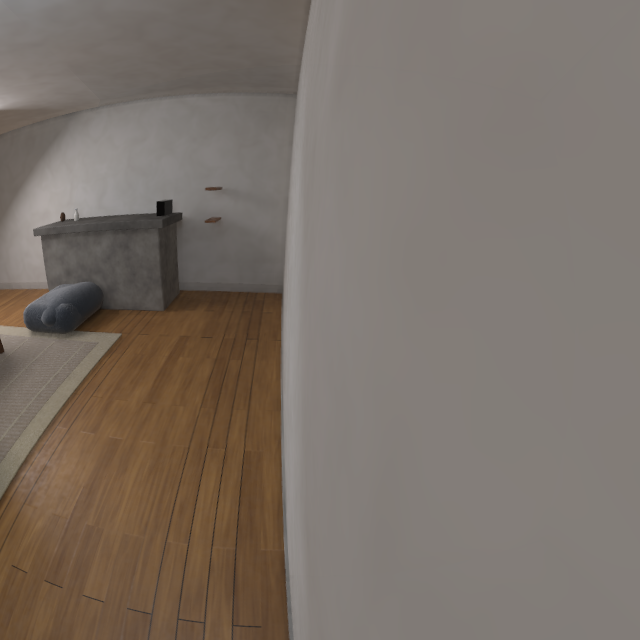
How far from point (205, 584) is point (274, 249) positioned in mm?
4247

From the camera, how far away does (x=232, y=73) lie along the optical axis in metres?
2.87

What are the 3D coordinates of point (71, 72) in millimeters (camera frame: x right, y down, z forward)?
(-2537, -2527, 1923)

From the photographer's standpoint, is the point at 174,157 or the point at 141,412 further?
the point at 174,157

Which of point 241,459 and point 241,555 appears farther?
point 241,459

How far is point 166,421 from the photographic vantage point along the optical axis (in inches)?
86.54

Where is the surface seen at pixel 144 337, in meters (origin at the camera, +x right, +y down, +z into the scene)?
(-1.988, 0.198, 3.317)

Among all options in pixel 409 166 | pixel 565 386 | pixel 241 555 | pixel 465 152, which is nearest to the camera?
pixel 565 386

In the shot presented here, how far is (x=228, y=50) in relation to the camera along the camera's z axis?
220.4 centimetres

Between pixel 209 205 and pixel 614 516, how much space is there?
192.55 inches

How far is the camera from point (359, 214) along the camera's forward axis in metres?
0.20

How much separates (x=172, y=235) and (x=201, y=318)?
4.230 feet

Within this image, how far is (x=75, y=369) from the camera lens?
8.315 ft

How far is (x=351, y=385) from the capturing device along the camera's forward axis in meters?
0.21

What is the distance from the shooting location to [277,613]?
1065mm

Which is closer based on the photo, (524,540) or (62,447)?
(524,540)

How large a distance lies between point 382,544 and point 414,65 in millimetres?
211

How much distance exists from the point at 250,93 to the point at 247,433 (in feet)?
14.01

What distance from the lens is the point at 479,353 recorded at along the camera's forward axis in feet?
0.24

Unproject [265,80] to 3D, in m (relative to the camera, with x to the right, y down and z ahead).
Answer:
(-0.662, -2.910, 3.172)

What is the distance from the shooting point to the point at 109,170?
386.0 centimetres

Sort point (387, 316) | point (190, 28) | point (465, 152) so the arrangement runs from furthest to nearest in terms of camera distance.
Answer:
point (190, 28)
point (387, 316)
point (465, 152)

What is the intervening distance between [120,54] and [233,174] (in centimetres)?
241.4
